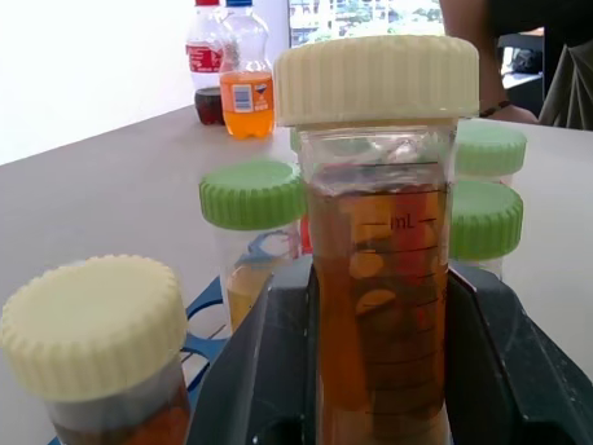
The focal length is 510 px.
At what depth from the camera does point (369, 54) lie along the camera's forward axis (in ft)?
0.229

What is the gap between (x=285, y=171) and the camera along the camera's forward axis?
0.558ft

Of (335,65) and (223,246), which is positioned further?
(223,246)

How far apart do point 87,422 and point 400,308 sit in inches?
2.83

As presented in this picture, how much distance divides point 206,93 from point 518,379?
2.204 ft

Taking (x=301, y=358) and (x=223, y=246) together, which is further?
(x=223, y=246)

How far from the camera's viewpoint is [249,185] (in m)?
0.159

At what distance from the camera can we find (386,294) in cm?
8.0

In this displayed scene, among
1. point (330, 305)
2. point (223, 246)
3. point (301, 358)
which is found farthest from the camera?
point (223, 246)

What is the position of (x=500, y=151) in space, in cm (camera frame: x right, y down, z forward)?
(7.8, -2.7, 19.1)

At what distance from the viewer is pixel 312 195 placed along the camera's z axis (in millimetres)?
85

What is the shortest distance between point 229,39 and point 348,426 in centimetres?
60.7

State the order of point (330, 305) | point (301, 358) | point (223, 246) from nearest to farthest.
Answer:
point (301, 358) < point (330, 305) < point (223, 246)

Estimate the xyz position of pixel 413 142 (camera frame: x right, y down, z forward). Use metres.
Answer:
(0.018, -0.012, 0.077)

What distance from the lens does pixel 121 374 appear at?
0.101 meters

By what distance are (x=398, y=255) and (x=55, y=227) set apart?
0.419 m

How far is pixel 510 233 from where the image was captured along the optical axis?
0.136 m

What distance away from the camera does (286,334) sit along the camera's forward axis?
6.9 centimetres

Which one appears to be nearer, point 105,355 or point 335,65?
point 335,65

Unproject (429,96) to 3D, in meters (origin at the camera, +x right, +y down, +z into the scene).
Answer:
(0.019, -0.018, 0.071)

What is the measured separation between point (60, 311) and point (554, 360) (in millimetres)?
91

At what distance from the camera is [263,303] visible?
77 mm
